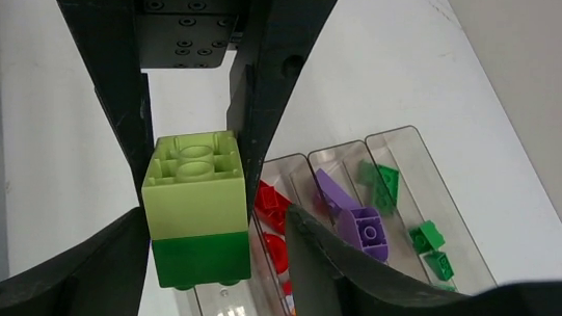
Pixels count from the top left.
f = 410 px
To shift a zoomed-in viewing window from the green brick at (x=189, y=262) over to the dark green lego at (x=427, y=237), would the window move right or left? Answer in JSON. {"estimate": "right"}
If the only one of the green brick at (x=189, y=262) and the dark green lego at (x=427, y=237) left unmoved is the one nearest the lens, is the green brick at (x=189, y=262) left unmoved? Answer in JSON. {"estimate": "yes"}
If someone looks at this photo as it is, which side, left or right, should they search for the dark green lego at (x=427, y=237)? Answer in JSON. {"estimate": "right"}
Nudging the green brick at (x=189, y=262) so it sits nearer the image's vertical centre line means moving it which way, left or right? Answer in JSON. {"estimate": "right"}
